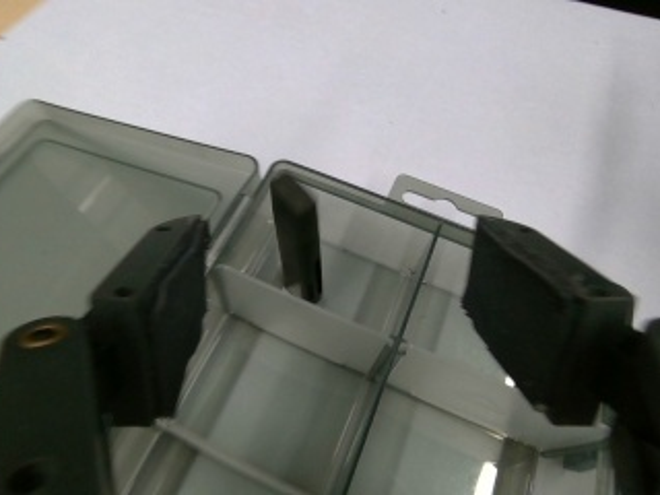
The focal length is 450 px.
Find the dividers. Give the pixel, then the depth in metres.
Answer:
[314,335], 0.154 metres

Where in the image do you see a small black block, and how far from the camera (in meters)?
(298, 238), 0.148 meters

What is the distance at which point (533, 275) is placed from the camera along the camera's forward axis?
8.3 centimetres

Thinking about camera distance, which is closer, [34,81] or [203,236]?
[203,236]

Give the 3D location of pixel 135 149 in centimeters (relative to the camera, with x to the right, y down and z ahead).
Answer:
(-9.0, -4.5, 20.1)

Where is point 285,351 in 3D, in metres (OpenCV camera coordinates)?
(-0.017, 0.040, 0.172)

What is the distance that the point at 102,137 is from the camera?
0.675 feet

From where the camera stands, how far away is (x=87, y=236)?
187 mm

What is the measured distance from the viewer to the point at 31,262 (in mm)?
179

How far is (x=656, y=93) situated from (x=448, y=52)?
4.69 inches

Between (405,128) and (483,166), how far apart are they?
4.4 cm

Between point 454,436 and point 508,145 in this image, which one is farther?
point 508,145

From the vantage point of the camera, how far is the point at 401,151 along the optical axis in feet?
0.747

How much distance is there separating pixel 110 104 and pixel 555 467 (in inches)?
10.09

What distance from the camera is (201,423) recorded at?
0.513 feet

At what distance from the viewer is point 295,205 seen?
0.462ft

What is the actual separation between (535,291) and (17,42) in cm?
30.0

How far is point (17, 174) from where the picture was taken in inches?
7.77

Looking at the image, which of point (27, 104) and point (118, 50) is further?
point (118, 50)
